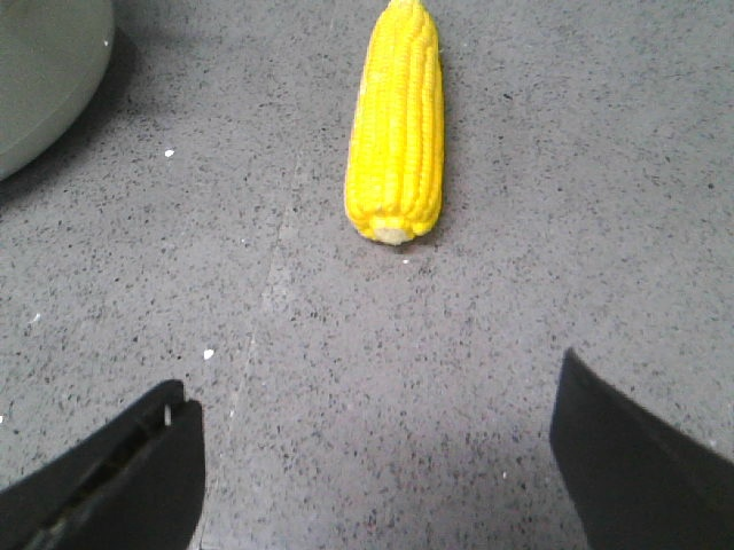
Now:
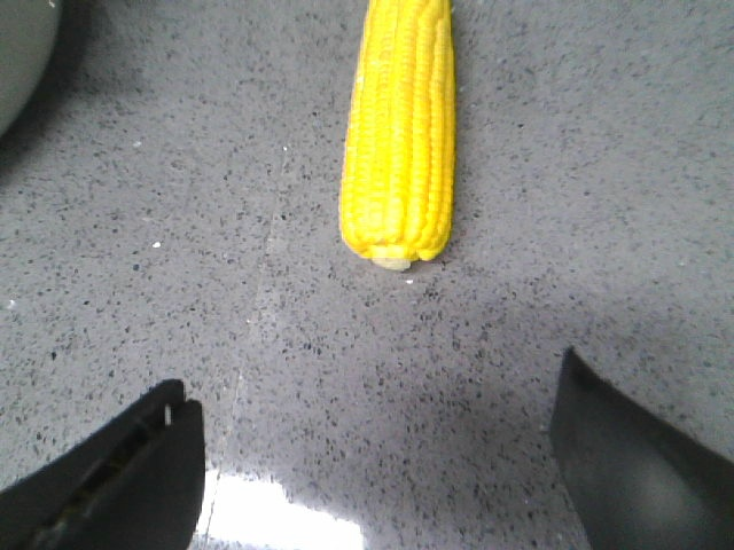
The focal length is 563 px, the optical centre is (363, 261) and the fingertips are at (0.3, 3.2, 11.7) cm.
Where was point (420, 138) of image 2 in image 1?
[413, 129]
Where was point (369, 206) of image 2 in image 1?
[370, 181]
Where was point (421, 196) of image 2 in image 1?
[414, 173]
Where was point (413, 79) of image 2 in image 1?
[407, 86]
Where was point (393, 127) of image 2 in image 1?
[391, 121]
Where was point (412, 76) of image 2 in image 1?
[406, 84]
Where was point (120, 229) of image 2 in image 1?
[151, 220]
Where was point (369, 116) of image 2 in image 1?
[371, 114]
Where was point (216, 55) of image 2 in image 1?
[241, 85]
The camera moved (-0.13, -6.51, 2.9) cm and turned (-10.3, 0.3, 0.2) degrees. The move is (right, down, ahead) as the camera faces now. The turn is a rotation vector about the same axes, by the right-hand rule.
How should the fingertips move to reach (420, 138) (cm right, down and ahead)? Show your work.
Same point in image 1: (413, 129)
Lens distortion: small
With the camera's turn undone = (413, 129) rotated by (10.3, -0.3, -0.2) degrees = (412, 16)
Shift in y = 16 − 138 = -122 px
Pixels from centre = 16 − 261 = -245 px
Depth = (focal length × move down − pixels from centre × move ahead) ÷ shift = (563 × (-6.51) − (-245) × 2.9) ÷ (-122) = (-3665.13 − (-710.5)) ÷ (-122) = -2954.63 ÷ (-122) = 24.2 cm
Right of the camera = (x − centre x) × depth ÷ focal length = (420 − 363) × 24.2 ÷ 563 = 2.5 cm
Down from the camera = (y − centre y) × depth ÷ focal length = (138 − 261) × 24.2 ÷ 563 = -5.3 cm
From the fingertips = (right, down, depth) − fingertips = (2.5, -5.3, 24.2) − (0.3, 3.2, 11.7) = (2.2, -8.5, 12.5) cm
If I closed now, would that point be between the fingertips? no
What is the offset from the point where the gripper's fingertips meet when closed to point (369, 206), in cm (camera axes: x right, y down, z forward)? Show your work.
Same point in image 1: (370, 181)
Lens distortion: small
With the camera's turn undone = (370, 181) rotated by (10.3, -0.3, -0.2) degrees = (367, 74)
Shift in y = 74 − 206 = -132 px
Pixels from centre = 74 − 261 = -187 px
Depth = (focal length × move down − pixels from centre × move ahead) ÷ shift = (563 × (-6.51) − (-187) × 2.9) ÷ (-132) = (-3665.13 − (-542.3)) ÷ (-132) = -3122.83 ÷ (-132) = 23.7 cm
Right of the camera = (x − centre x) × depth ÷ focal length = (369 − 363) × 23.7 ÷ 563 = 0.3 cm
Down from the camera = (y − centre y) × depth ÷ focal length = (206 − 261) × 23.7 ÷ 563 = -2.3 cm
From the fingertips = (right, down, depth) − fingertips = (0.3, -2.3, 23.7) − (0.3, 3.2, 11.7) = (0.0, -5.5, 12.0) cm
If I closed now, would that point be between the fingertips? no
